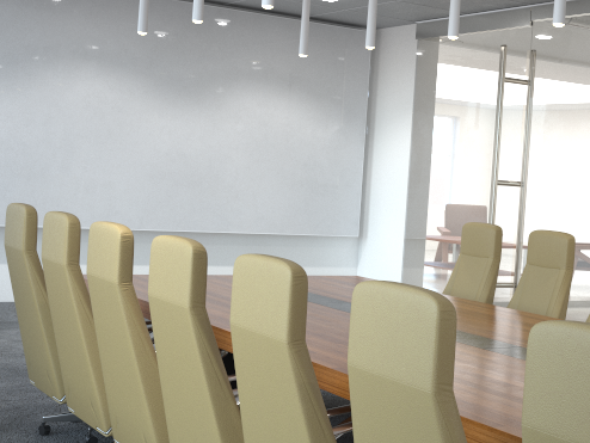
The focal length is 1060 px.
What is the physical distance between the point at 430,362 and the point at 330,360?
1.88 meters

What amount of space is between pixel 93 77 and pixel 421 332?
348 inches

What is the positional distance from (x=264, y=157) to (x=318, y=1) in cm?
192

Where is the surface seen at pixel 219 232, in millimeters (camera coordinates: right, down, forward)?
(-827, 118, 11885)

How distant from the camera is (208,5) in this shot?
38.2 feet

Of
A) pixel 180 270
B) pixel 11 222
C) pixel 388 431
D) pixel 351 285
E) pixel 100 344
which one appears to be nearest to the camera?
pixel 388 431

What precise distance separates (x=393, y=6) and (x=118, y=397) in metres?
6.85

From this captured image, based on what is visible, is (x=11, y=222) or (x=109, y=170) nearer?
(x=11, y=222)

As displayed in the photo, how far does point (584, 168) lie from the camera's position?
955 cm

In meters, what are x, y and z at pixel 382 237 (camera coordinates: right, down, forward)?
(1.04, 0.18, 12.55)

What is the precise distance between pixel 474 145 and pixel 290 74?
2.42 meters

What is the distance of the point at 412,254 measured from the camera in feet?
39.2

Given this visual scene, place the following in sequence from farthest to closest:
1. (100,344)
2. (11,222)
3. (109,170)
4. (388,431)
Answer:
1. (109,170)
2. (11,222)
3. (100,344)
4. (388,431)

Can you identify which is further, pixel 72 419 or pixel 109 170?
pixel 109 170

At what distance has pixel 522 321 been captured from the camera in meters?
6.24

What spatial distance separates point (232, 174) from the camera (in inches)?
469

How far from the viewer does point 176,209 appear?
11.6 m

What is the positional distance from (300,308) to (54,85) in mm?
8008

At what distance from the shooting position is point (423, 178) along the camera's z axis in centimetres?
1180

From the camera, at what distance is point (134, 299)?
16.1 feet

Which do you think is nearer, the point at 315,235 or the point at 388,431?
the point at 388,431

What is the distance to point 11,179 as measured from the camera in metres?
10.8

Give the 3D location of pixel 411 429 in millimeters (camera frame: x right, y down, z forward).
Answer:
(316, 565, 2866)
